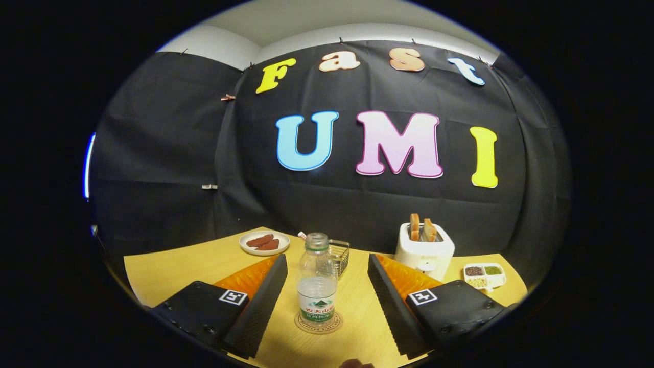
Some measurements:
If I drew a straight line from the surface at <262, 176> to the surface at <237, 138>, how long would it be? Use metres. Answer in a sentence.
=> A string stretched from the surface at <262, 176> to the surface at <237, 138> would measure 0.384 m.
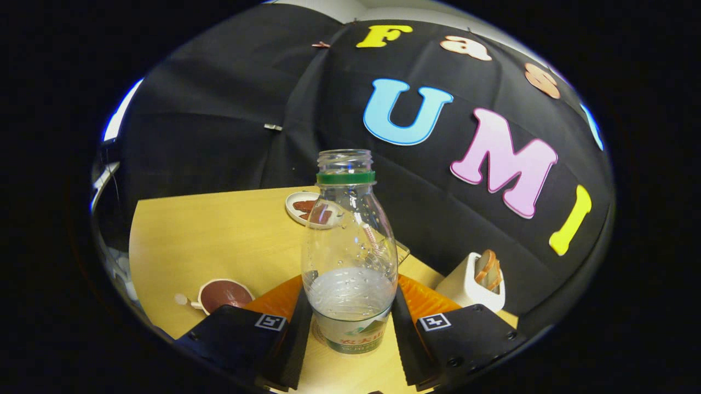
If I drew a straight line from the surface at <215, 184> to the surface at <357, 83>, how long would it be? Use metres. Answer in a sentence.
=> A string stretched from the surface at <215, 184> to the surface at <357, 83> would measure 0.977 m.
